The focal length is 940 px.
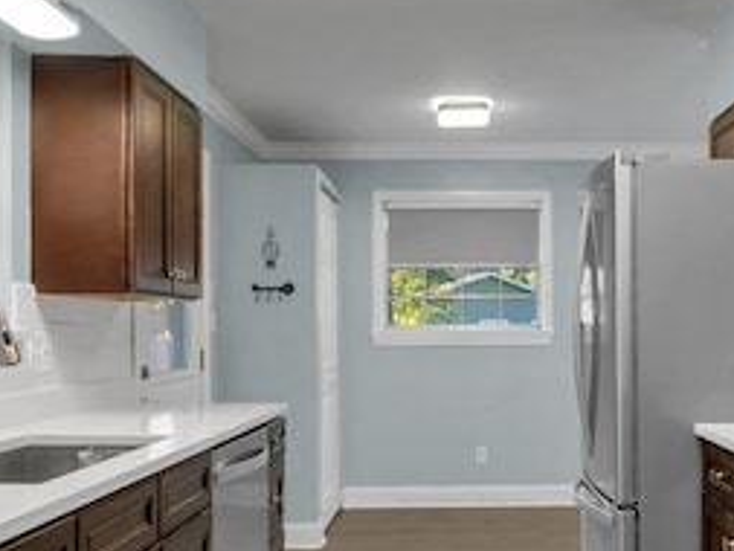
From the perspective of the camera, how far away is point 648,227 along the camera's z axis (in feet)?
9.34

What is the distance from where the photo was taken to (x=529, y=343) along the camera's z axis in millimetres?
6421

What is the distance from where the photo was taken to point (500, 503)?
20.8 feet

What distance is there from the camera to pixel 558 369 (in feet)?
20.9

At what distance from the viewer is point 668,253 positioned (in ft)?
9.27

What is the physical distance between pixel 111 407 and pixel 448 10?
2033mm

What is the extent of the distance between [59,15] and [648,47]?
104 inches

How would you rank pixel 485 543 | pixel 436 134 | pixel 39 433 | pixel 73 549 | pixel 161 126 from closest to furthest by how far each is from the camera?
pixel 73 549 < pixel 39 433 < pixel 161 126 < pixel 485 543 < pixel 436 134

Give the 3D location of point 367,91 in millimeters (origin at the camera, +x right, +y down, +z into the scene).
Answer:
(22, -977, 5172)

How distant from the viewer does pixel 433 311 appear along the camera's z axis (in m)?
6.59

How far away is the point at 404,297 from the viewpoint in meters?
6.61

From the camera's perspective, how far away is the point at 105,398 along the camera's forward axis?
3579 mm

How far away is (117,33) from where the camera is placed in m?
3.11

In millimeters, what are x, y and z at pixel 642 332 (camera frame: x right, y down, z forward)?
(855, 176, 2817)

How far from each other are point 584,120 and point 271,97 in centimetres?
189

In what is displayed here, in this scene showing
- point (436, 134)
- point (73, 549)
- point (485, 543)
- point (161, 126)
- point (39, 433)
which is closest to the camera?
point (73, 549)

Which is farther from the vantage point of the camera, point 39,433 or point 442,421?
point 442,421

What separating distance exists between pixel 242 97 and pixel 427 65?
3.99 ft

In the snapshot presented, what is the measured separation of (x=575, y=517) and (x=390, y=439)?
1412mm

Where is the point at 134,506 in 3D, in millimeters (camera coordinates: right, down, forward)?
(-516, 526, 2172)

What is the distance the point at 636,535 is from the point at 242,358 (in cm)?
312

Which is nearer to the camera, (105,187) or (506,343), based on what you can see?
(105,187)

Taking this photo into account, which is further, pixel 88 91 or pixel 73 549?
pixel 88 91
